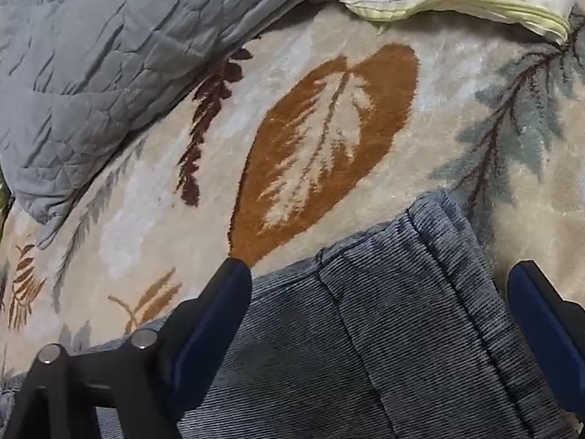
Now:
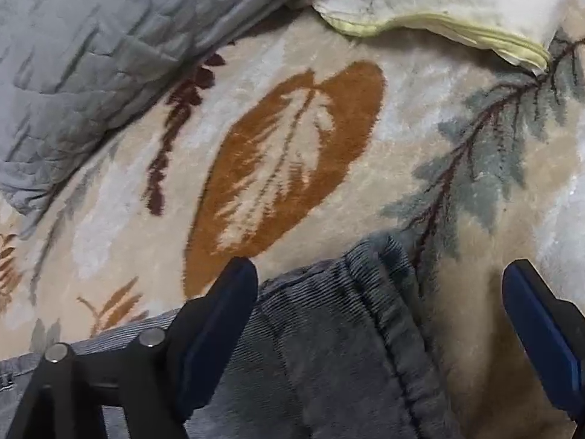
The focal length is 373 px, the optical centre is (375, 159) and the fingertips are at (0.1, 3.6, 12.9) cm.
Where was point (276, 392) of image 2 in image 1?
[339, 360]
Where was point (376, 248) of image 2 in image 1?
[437, 200]
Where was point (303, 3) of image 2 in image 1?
out of view
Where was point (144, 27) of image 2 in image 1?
[172, 22]
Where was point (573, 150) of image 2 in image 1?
out of view
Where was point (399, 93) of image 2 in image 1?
[433, 70]
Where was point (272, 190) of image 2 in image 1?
[316, 167]
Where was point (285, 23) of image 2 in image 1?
[310, 16]
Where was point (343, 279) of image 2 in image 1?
[407, 233]
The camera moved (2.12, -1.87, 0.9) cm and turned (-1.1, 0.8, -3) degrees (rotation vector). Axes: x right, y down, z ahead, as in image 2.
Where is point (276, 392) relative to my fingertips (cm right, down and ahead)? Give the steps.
Same point in image 1: (339, 360)
Lens distortion: too large to triangulate
Depth ≈ 13.4 cm
Right of the camera ≈ -4.3 cm
Down from the camera ≈ 10.1 cm
From the fingertips = (right, down, depth) − fingertips = (-4.3, 10.1, 13.4) − (0.1, 3.6, 12.9) = (-4.4, 6.5, 0.5) cm
Between the fingers? no
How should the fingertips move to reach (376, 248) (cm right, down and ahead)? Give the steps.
Same point in image 1: (437, 200)
Lens distortion: small
Corrected for the turn = (437, 200) rotated by (1.1, -0.8, 3) degrees = (430, 196)
Shift in x = 430 − 376 = 54 px
Pixels from centre = 430 − 375 = 55 px
Depth = (focal length × move right − pixels from centre × move ahead) / shift = (373 × 2.12 − 55 × 0.9) / 54 = (790.76 − 49.5) / 54 = 741.26 / 54 = 13.7 cm
Right of the camera = (x − centre x) × depth / focal length = (376 − 375) × 13.7 / 373 = 0.0 cm
Down from the camera = (y − centre y) × depth / focal length = (248 − 159) × 13.7 / 373 = 3.3 cm
From the fingertips = (right, down, depth) − fingertips = (0.0, 3.3, 13.7) − (0.1, 3.6, 12.9) = (-0.1, -0.3, 0.8) cm
Between the fingers? maybe
